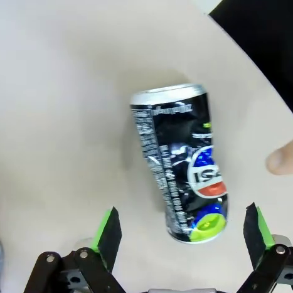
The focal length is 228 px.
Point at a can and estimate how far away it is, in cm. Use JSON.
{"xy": [182, 170], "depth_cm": 14.3}
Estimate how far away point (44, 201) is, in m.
0.167
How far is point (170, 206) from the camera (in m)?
0.153
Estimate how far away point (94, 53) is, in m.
0.148
